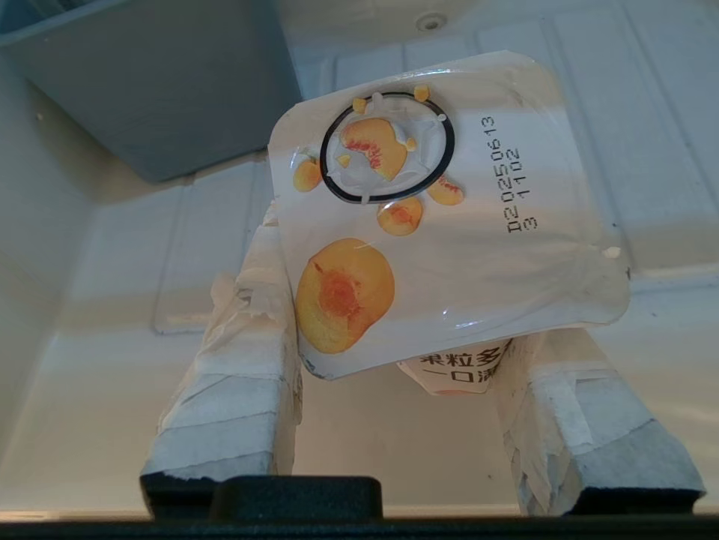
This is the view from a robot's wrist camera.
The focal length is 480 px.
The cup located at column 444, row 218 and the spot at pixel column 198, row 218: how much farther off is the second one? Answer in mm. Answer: approximately 166 mm
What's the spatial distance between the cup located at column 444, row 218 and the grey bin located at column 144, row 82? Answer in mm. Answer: approximately 189 mm
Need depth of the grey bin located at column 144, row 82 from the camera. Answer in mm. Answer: approximately 223 mm
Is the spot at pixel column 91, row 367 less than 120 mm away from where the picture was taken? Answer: no
